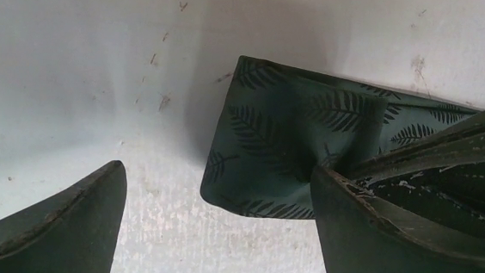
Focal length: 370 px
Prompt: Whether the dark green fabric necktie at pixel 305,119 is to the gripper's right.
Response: Yes

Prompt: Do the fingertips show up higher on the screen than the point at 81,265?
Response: Yes

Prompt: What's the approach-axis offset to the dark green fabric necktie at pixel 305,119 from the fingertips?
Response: About 1.1 centimetres

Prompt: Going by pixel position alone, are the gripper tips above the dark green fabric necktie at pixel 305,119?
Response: No

